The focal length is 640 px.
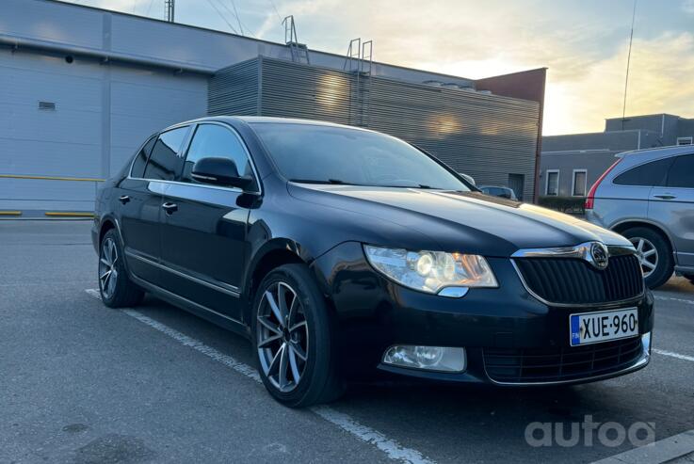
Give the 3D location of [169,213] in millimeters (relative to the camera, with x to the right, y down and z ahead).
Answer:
(-1289, -137, 4629)

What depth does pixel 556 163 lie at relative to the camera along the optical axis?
151 ft

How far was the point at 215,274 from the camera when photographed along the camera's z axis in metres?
4.08

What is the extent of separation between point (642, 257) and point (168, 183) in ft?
19.6

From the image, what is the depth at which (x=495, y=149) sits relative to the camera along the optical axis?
29406 mm

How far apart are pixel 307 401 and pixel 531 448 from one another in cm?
111

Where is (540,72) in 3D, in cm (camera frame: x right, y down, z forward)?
(958, -786, 3142)

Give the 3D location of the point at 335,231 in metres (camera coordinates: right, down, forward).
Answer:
(-0.06, 0.00, 3.19)

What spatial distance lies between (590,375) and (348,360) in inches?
45.4

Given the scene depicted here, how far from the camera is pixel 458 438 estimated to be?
3062 millimetres

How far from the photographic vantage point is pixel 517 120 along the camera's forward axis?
30188 millimetres

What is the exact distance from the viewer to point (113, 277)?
226 inches

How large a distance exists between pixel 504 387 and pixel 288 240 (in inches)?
52.1

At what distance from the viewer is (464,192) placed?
14.2ft

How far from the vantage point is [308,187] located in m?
3.70

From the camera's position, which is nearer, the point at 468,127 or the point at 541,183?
the point at 468,127

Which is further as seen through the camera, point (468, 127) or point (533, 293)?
point (468, 127)

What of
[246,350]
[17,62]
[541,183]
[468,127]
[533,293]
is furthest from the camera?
[541,183]

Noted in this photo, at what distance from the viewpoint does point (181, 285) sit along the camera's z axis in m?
4.51

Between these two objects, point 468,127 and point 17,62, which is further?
point 468,127

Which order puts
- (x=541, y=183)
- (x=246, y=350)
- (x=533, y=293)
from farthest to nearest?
(x=541, y=183)
(x=246, y=350)
(x=533, y=293)

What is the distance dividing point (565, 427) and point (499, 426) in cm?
34

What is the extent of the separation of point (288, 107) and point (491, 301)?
2005cm
